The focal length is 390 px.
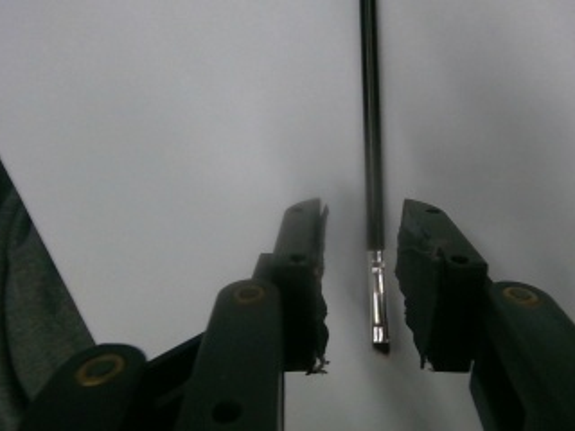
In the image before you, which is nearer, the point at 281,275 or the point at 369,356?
the point at 281,275

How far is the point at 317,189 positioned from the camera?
0.440 feet

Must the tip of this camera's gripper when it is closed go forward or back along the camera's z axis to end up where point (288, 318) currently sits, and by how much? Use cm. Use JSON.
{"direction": "back", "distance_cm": 3.1}

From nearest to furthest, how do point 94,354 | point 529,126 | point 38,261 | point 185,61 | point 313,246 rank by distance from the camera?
point 94,354 → point 313,246 → point 529,126 → point 185,61 → point 38,261

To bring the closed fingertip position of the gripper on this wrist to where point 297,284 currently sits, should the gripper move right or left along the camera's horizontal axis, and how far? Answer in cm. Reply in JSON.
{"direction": "left", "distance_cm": 1.7}

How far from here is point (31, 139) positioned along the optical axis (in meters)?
0.153

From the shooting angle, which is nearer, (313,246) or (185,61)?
(313,246)

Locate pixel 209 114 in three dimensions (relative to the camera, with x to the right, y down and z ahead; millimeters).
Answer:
(-27, -36, 141)

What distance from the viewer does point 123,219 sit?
147 millimetres

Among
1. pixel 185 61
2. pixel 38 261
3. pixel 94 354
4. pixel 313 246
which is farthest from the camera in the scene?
pixel 38 261

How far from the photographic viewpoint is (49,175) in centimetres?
15.2

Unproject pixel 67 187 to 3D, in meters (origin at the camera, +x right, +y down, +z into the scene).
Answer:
(-0.080, -0.010, 0.150)

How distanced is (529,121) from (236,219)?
0.104 meters

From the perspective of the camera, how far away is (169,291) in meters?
0.143

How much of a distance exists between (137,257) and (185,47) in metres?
0.077

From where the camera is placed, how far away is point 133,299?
0.479 ft

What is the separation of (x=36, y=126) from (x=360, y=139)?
0.119 metres

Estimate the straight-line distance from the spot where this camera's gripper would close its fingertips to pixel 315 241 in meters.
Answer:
0.026

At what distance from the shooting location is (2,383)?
8.02 inches

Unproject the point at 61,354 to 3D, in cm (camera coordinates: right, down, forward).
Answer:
(-10.8, 6.7, 19.8)

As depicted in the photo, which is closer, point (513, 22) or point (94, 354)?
point (94, 354)

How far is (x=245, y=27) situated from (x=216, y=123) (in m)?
0.035

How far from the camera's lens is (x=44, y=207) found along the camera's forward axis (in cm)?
15.2

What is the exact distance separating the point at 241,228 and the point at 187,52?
6.6 cm

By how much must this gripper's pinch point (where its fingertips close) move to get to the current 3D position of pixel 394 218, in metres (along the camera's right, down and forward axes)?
(0.017, -0.006, 0.018)

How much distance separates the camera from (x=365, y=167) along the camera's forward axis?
0.130 meters

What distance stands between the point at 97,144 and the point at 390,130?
0.345ft
